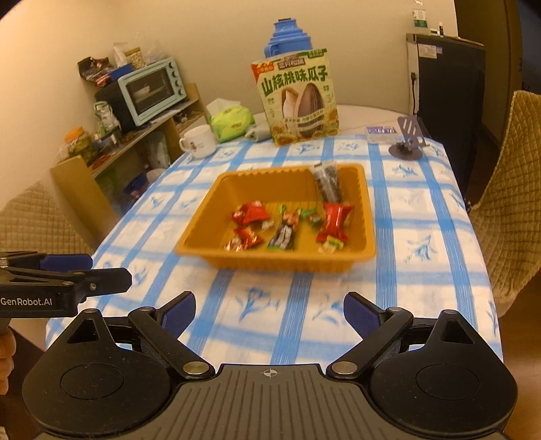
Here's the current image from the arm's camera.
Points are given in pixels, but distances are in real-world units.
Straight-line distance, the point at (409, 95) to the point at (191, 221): 1245 mm.
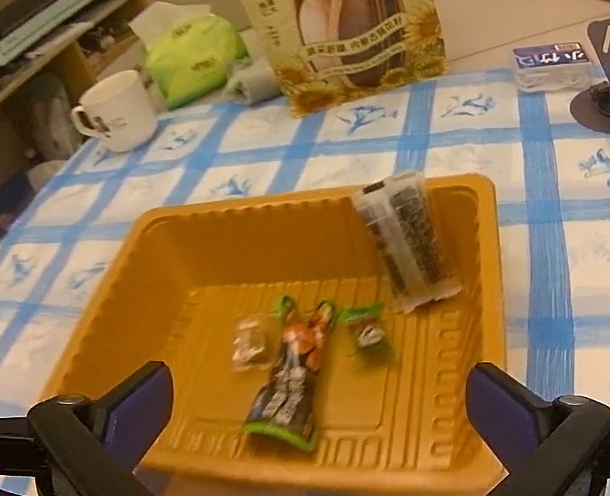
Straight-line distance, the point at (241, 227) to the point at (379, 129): 214 mm.
